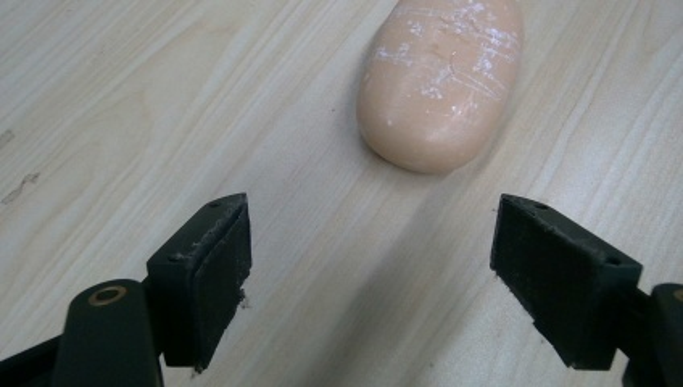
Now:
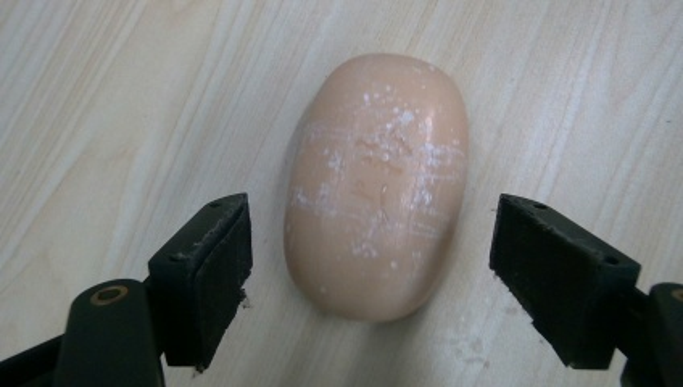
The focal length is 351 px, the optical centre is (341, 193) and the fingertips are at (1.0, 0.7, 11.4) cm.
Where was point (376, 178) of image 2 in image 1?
[449, 44]
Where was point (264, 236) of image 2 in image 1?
[332, 106]
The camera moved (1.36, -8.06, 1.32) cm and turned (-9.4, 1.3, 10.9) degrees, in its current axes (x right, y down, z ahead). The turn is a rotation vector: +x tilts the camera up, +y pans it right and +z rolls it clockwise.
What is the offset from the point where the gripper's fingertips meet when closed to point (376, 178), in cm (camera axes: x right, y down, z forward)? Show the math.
Match in image 1: (449, 44)
Lens distortion: small
With the camera's turn undone = (449, 44) rotated by (9.4, -1.3, -10.9) degrees = (412, -48)
Disparity in y = -48 - 178 = -226 px
Pixels from centre = -48 - 193 = -241 px
Depth = (focal length * move down - pixels from centre * move ahead) / disparity = (351 * (-8.06) - (-241) * 1.32) / (-226) = (-2829.06 - (-318.12)) / (-226) = -2510.94 / (-226) = 11.1 cm
Right of the camera = (x - centre x) * depth / focal length = (376 - 341) * 11.1 / 351 = 1.1 cm
Down from the camera = (y - centre y) * depth / focal length = (178 - 193) * 11.1 / 351 = -0.5 cm
Offset = (right, down, depth) - fingertips = (1.1, -0.5, 11.1) - (1.0, 0.7, 11.4) = (0.1, -1.2, -0.3) cm
Would the fingertips close on that exact spot? maybe
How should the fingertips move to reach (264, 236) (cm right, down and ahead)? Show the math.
Match in image 1: (332, 106)
Lens distortion: small
With the camera's turn undone = (332, 106) rotated by (9.4, -1.3, -10.9) degrees = (300, 46)
Disparity in y = 46 - 236 = -190 px
Pixels from centre = 46 - 193 = -147 px
Depth = (focal length * move down - pixels from centre * move ahead) / disparity = (351 * (-8.06) - (-147) * 1.32) / (-190) = (-2829.06 - (-194.04)) / (-190) = -2635.02 / (-190) = 13.9 cm
Right of the camera = (x - centre x) * depth / focal length = (264 - 341) * 13.9 / 351 = -3.0 cm
Down from the camera = (y - centre y) * depth / focal length = (236 - 193) * 13.9 / 351 = 1.7 cm
Offset = (right, down, depth) - fingertips = (-3.0, 1.7, 13.9) - (1.0, 0.7, 11.4) = (-4.0, 1.0, 2.5) cm
Would the fingertips close on that exact spot? no
